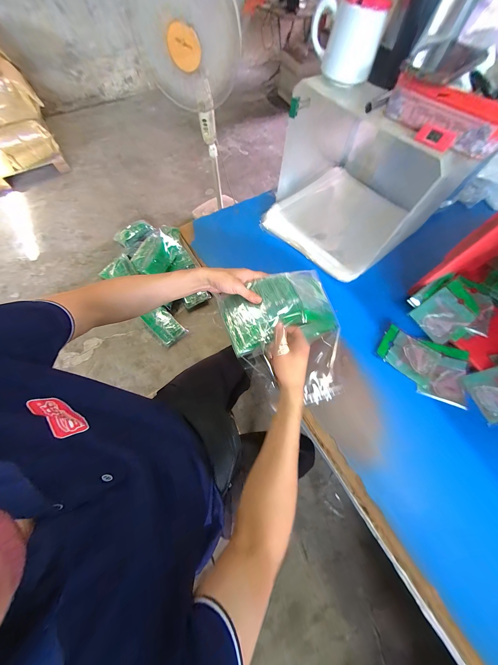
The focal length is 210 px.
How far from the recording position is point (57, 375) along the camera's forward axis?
0.875 feet

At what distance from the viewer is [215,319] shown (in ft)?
4.462

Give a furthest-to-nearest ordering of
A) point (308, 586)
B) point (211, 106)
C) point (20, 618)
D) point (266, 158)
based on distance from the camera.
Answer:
point (266, 158) → point (211, 106) → point (308, 586) → point (20, 618)

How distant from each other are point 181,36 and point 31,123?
1743 mm

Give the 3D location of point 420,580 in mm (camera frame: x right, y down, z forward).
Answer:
(284, 411, 349)

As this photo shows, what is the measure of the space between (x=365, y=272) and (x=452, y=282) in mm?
198

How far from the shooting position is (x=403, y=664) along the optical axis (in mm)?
794

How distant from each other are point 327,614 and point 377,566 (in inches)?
10.64

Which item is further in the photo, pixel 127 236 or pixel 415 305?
pixel 127 236

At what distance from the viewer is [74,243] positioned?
1608mm

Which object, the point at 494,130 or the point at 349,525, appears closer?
the point at 494,130

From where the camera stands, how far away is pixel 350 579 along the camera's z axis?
0.878m

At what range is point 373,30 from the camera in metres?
0.360

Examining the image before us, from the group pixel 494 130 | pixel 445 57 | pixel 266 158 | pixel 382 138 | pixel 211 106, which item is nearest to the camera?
pixel 494 130

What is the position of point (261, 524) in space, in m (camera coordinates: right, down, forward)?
(0.017, 0.264, 0.289)

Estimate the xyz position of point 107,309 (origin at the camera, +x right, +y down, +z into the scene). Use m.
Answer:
(-0.269, -0.044, 0.398)

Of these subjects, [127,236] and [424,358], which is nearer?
[424,358]

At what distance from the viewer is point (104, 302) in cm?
39.0

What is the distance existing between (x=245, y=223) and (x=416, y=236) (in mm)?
525

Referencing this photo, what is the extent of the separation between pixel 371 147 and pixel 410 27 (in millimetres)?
291

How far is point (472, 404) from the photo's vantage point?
466mm

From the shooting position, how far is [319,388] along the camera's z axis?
463 millimetres

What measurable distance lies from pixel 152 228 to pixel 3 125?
53.31 inches
